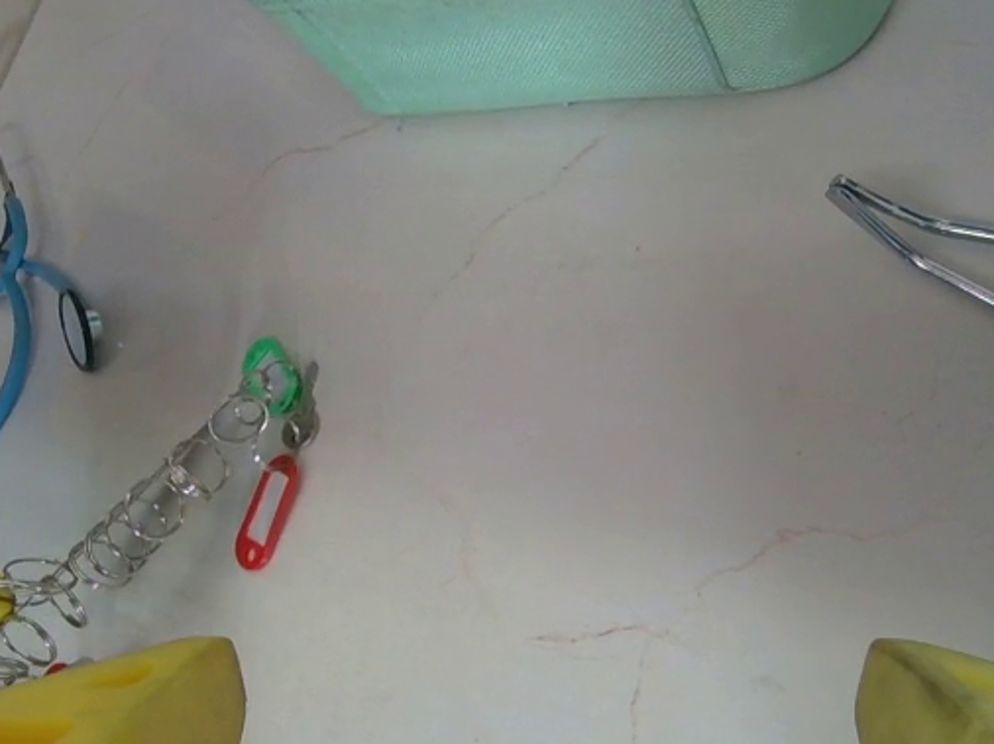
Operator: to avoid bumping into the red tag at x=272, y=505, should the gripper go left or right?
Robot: right
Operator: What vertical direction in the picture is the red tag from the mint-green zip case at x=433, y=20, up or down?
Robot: down
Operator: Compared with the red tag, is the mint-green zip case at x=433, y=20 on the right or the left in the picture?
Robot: right
